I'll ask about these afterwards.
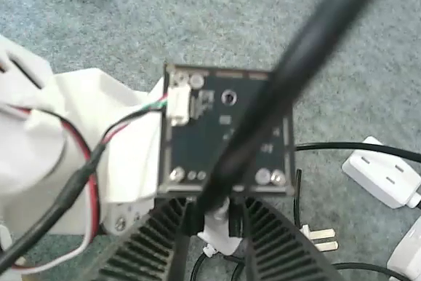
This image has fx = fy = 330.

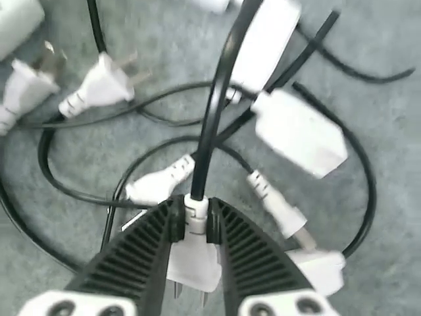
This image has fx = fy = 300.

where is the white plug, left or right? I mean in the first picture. right
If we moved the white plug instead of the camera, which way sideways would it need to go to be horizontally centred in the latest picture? left
